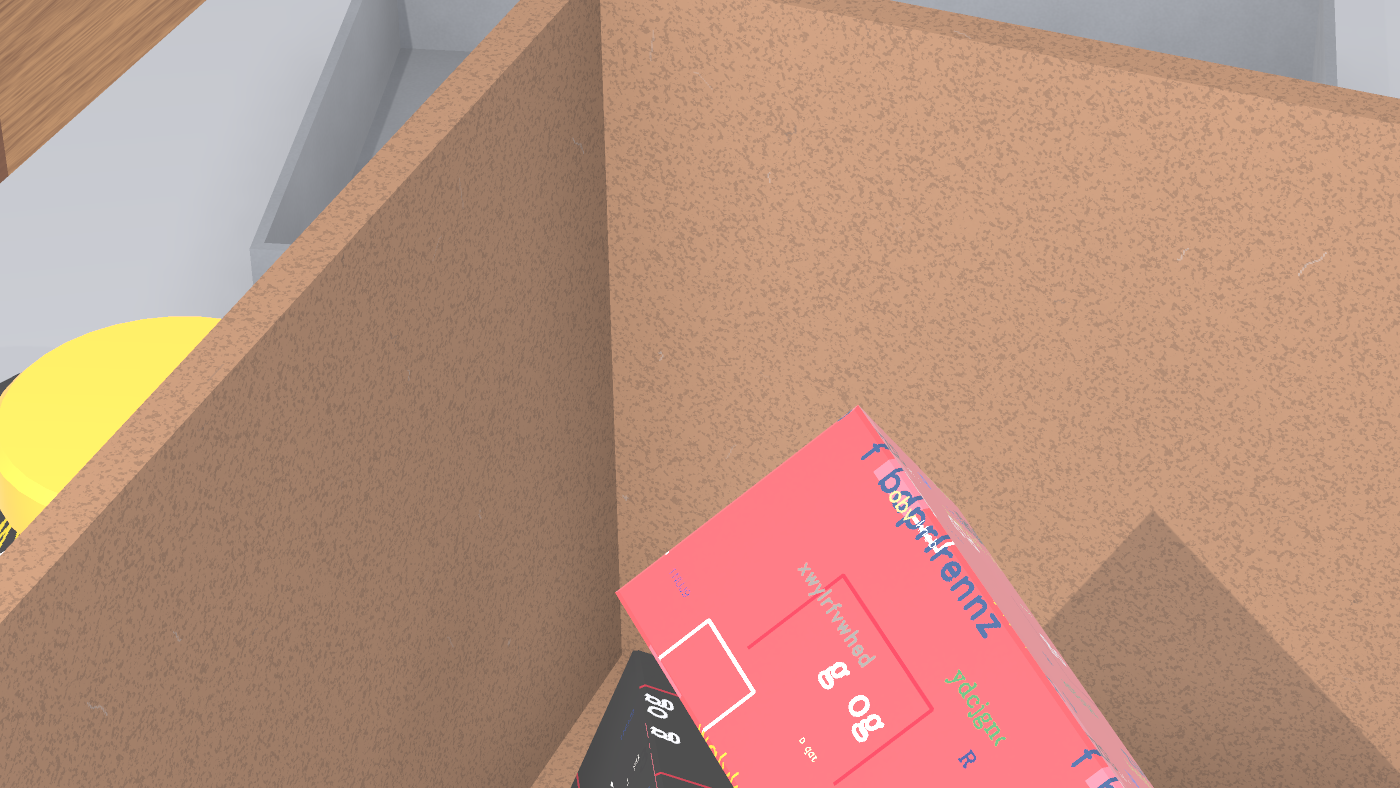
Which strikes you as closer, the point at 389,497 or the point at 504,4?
the point at 389,497

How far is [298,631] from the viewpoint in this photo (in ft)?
2.050

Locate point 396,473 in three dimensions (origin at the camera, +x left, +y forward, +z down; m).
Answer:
(0.054, 0.649, 0.014)

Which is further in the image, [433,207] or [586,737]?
[586,737]

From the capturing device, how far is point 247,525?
59.7cm

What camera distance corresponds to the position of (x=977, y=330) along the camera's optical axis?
0.697 meters

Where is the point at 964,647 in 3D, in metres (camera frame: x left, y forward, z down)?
(-0.037, 0.514, 0.036)

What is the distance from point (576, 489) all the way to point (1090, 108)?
14.1 centimetres

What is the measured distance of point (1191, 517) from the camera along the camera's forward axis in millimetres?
701

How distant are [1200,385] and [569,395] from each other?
0.410 ft

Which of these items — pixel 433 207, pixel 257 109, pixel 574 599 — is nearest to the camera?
pixel 433 207

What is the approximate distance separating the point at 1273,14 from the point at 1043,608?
0.922 ft

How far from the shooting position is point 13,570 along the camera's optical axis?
0.538 metres

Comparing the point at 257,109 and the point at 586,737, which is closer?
the point at 586,737

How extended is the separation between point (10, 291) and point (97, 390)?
0.254 meters

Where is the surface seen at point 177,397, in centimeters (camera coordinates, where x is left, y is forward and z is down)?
(8.2, 57.3, 0.1)

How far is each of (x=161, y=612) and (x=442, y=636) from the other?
0.384ft

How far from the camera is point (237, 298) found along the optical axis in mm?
902

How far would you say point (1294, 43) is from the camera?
0.960 metres

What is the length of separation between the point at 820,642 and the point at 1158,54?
176 millimetres

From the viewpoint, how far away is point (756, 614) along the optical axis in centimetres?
53.2

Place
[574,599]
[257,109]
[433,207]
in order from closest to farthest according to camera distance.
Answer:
[433,207] < [574,599] < [257,109]

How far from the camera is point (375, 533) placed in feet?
2.120
